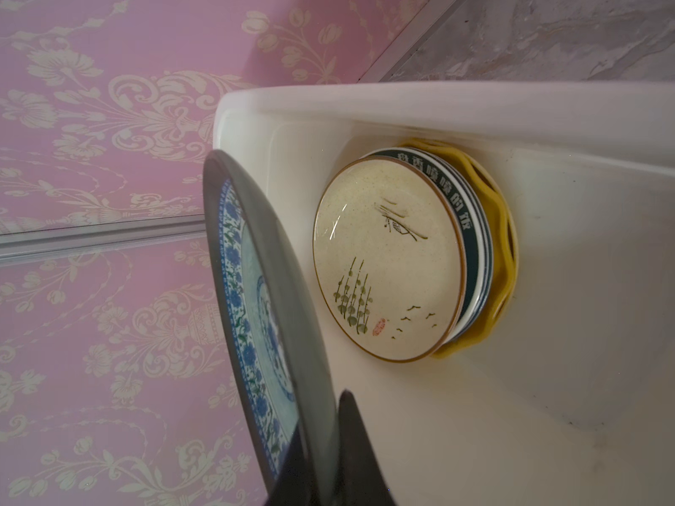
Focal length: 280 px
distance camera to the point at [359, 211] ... 30.1 cm
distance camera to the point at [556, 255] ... 22.4 cm
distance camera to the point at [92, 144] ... 31.5 cm
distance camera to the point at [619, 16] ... 18.2 cm
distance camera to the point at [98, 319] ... 50.1 cm
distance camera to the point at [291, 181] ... 29.6 cm
